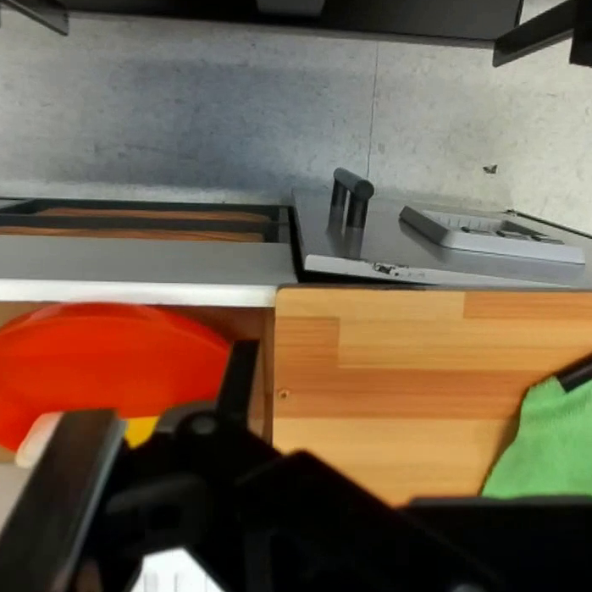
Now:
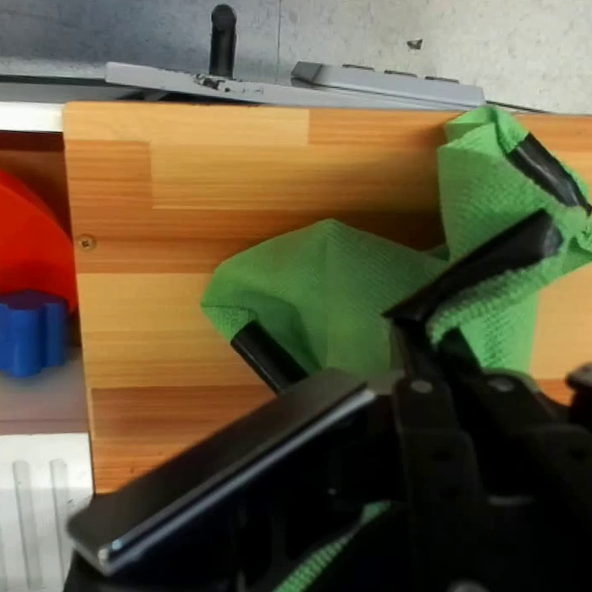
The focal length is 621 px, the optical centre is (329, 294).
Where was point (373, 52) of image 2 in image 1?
[452, 177]
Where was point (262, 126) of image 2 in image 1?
[427, 305]
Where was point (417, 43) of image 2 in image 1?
[493, 168]
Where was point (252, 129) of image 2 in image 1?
[420, 307]
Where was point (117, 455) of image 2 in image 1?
hidden
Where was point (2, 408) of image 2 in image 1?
hidden
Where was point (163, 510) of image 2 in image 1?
on the gripper
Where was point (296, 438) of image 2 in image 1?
on the gripper
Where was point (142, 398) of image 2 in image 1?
hidden
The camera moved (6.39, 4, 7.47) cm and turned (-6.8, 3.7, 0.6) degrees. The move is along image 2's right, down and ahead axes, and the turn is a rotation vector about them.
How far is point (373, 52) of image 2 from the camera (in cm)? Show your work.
In image 1: (452, 177)
Lens distortion: small
With the camera's turn undone = (452, 177) rotated by (6.8, -3.7, -0.6) degrees = (412, 99)
Shift in y = 99 - 52 = 47 px
Pixels from centre = 99 - 294 = -195 px
Depth = (focal length × move down - pixels from centre × move ahead) / shift = (621 × 4 - (-195) × 7.47) / 47 = (2484 - (-1456.65)) / 47 = 3940.65 / 47 = 83.8 cm
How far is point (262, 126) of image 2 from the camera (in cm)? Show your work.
In image 1: (427, 305)
Lens distortion: small
With the camera's turn undone = (427, 305) rotated by (6.8, -3.7, -0.6) degrees = (386, 230)
Shift in x = 386 - 262 = 124 px
Pixels from centre = 386 - 329 = 57 px
Depth = (focal length × move right - pixels from centre × move ahead) / shift = (621 × 6.39 - 57 × 7.47) / 124 = (3968.19 - 425.79) / 124 = 3542.4 / 124 = 28.6 cm
